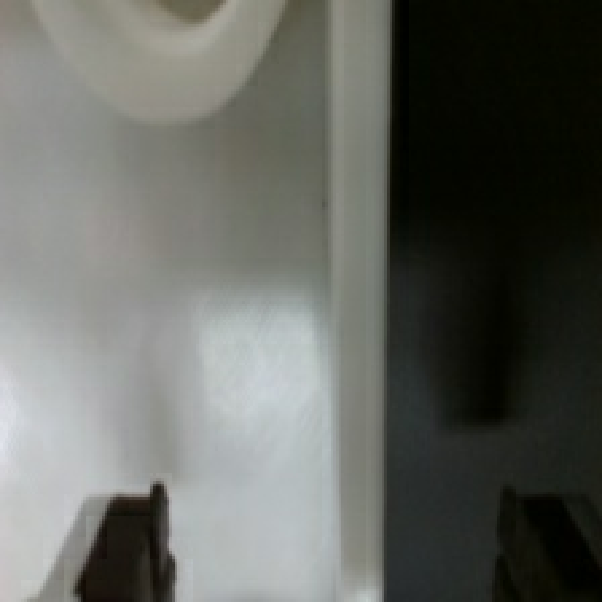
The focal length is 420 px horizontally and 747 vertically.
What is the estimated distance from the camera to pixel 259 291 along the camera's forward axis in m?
0.089

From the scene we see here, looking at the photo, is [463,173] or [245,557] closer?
[463,173]

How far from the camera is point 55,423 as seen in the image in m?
0.096

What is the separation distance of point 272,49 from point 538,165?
0.177 ft

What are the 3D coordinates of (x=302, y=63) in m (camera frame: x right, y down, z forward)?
(-0.001, -0.025, 0.080)

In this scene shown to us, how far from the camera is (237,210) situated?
0.086 meters

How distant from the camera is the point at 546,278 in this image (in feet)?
0.295

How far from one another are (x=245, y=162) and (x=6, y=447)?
0.220 ft

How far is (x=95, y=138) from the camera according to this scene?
0.082 meters

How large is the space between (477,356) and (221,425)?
0.058 meters

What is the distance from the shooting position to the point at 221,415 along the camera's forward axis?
0.096m

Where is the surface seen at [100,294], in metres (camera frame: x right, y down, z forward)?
(-0.043, 0.000, 0.090)

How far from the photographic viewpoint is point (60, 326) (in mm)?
91

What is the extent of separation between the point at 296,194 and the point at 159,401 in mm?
41

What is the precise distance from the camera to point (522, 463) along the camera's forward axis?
0.100 metres

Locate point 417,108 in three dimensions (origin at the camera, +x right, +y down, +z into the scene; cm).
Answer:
(2.2, -2.0, 8.2)

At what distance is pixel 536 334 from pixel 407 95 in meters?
0.042

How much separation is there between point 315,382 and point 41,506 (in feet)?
0.219

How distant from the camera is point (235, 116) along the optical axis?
8.2 cm
